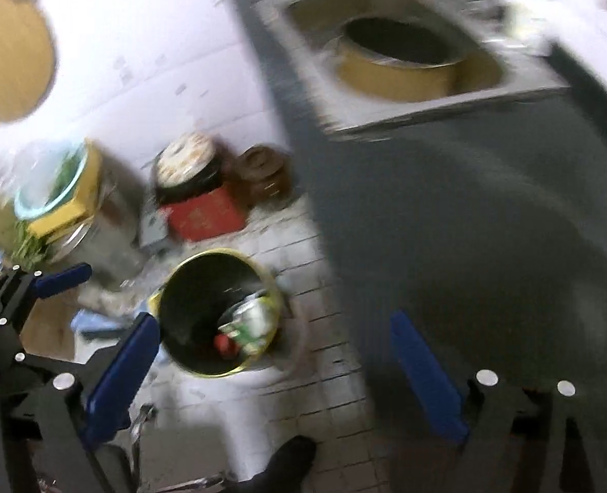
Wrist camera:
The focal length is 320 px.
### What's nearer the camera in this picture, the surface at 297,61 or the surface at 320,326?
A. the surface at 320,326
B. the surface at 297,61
B

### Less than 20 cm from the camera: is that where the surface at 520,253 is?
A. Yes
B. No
B

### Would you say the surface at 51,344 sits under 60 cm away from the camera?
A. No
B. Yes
A

